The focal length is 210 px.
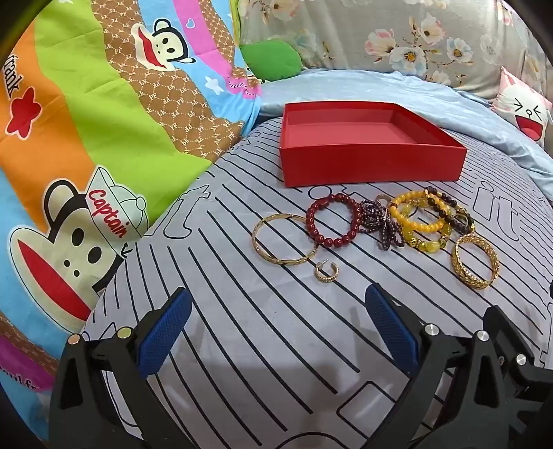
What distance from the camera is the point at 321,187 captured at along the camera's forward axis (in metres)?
0.233

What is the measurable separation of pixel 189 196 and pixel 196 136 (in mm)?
188

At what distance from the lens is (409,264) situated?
14.5 centimetres

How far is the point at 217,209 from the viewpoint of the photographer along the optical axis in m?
0.228

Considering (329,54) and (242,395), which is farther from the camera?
(329,54)

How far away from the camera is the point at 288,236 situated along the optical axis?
7.42 inches

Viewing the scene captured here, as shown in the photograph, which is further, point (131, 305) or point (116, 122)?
point (116, 122)

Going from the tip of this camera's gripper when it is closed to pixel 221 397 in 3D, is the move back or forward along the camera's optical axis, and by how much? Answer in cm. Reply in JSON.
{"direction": "back", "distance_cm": 3.6}

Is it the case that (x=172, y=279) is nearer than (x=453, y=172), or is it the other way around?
(x=172, y=279)

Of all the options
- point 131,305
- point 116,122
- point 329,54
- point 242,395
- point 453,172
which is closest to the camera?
point 242,395

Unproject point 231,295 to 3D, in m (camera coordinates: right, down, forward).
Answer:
(-0.034, 0.053, 0.152)

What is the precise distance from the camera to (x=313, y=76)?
833 millimetres

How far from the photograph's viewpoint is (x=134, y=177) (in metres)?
0.255

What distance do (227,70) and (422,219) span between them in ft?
2.098

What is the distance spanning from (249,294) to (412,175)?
220 millimetres

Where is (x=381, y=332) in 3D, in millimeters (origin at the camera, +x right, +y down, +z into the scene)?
(52, 54, 86)

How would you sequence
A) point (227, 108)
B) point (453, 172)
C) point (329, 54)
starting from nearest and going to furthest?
point (453, 172) → point (227, 108) → point (329, 54)

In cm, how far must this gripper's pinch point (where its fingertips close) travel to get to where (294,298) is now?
2.5

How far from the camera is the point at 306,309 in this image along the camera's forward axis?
0.136 metres

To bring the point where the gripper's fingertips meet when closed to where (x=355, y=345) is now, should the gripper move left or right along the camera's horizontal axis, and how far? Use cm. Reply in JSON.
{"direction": "right", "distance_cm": 5.0}

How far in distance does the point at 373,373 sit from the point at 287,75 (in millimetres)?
1135

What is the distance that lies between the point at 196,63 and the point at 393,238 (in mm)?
562

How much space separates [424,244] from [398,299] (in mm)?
58

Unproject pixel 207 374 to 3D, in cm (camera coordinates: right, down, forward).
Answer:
(-4.5, 9.7, 10.6)

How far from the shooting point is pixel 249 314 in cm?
13.8

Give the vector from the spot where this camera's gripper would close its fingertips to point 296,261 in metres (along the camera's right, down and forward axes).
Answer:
(0.016, -0.006, 0.035)

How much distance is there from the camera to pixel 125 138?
9.84 inches
